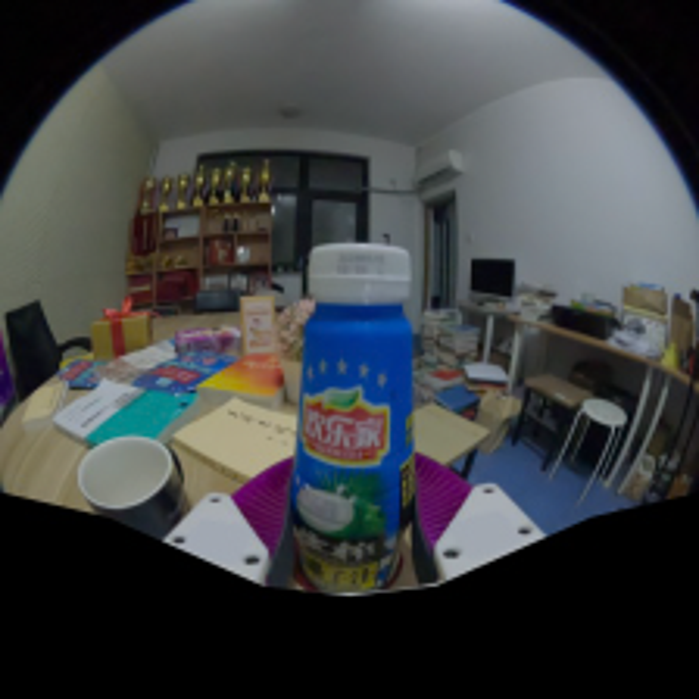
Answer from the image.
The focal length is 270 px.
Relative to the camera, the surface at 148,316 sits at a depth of 0.7 m.
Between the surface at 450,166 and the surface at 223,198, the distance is 2.7 m.
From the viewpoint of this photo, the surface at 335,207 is 3.3 m away.
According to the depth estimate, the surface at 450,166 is 2.5 m from the camera.
